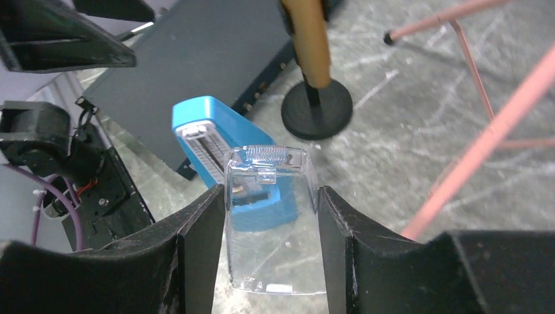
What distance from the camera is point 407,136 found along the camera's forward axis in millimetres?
394

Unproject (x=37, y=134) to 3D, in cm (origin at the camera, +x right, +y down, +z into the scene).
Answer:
(-30.8, -2.9, 37.5)

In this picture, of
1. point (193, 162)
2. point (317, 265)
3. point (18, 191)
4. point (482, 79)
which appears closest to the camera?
point (317, 265)

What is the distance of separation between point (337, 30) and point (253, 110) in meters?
0.210

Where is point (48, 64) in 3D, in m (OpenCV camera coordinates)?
(-0.180, -0.073, 0.229)

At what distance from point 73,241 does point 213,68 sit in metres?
0.349

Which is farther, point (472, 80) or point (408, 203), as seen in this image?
point (472, 80)

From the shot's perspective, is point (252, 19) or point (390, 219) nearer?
point (390, 219)

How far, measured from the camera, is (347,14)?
0.519m

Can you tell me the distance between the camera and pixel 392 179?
0.374 m

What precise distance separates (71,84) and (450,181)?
2.392 feet

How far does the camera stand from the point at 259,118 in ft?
1.539

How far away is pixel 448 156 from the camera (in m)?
0.369

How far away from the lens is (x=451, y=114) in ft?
1.285

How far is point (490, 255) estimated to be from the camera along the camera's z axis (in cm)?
3.1

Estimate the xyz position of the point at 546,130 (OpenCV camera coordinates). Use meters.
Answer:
(0.340, -0.034, 0.353)

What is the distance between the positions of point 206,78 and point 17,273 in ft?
1.547

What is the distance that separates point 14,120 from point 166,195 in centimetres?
21.2

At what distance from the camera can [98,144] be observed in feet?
1.702

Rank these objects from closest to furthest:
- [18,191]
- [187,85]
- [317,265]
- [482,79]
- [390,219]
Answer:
[317,265] < [390,219] < [482,79] < [187,85] < [18,191]

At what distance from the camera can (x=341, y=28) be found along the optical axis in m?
0.508

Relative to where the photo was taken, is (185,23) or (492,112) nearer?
(492,112)

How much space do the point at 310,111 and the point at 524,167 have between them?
279 millimetres
